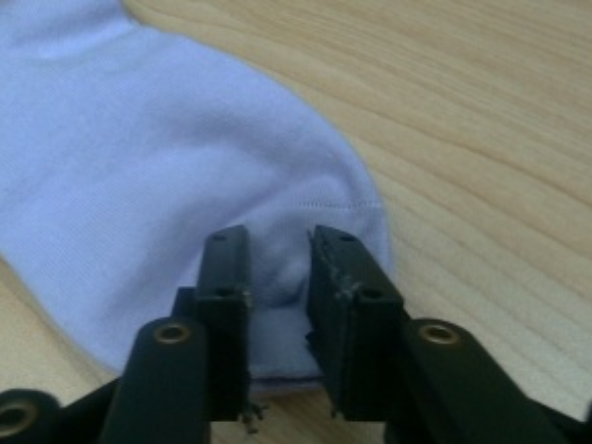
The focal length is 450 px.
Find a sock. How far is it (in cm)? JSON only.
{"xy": [109, 154], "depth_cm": 11.2}
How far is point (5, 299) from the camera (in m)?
0.125
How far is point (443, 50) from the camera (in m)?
0.149
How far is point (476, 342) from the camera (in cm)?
6.7
